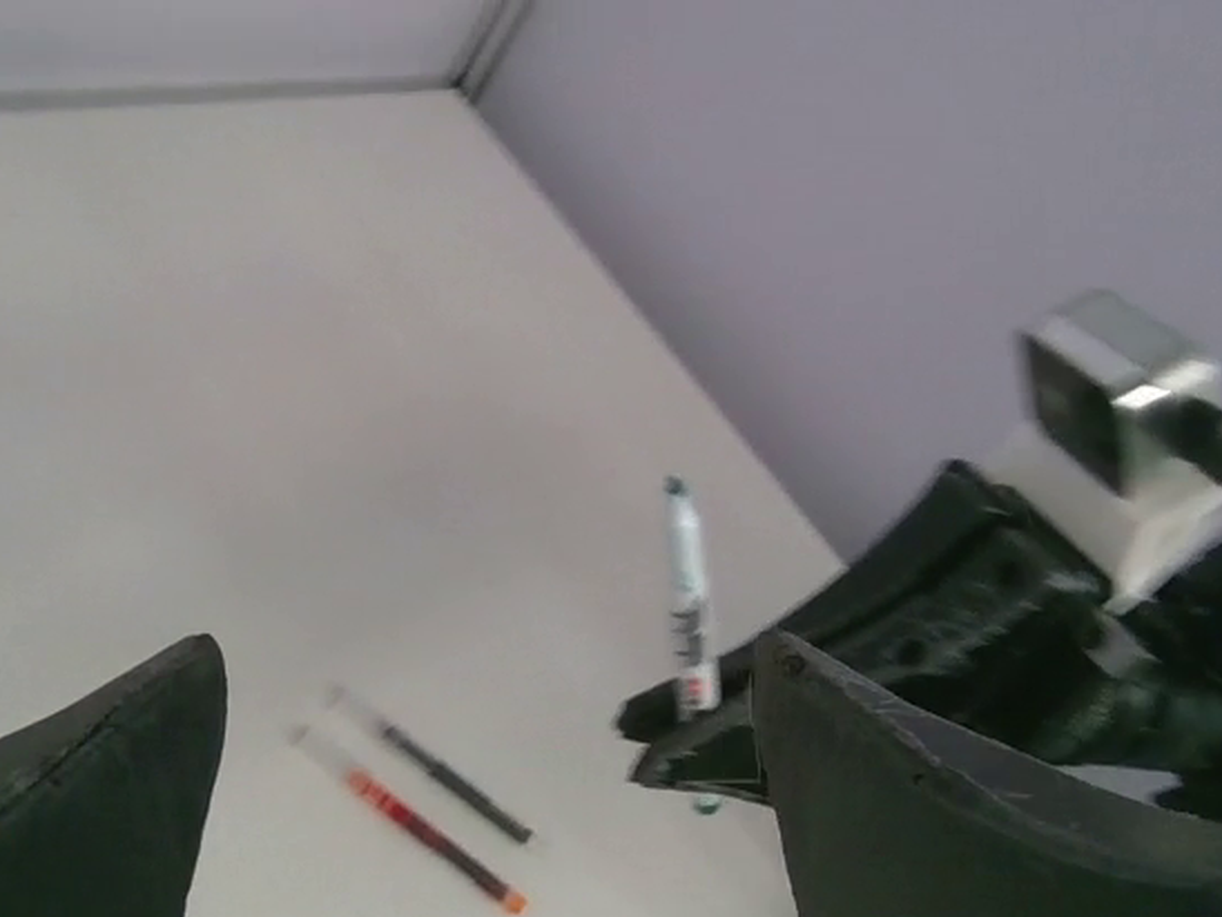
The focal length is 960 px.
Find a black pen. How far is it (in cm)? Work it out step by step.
Location: (344, 697)
Opposite edges: (331, 691), (528, 837)
Span in pixels = √((528 - 331)² + (837 - 691)²) = 245 px
Physical span ≈ 13.4 cm
Depth = focal length · physical span / span in pixels = 960 · 13.4 / 245 = 52.5 cm
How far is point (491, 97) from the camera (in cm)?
94.3
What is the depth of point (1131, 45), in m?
0.617
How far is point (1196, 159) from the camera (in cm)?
61.5
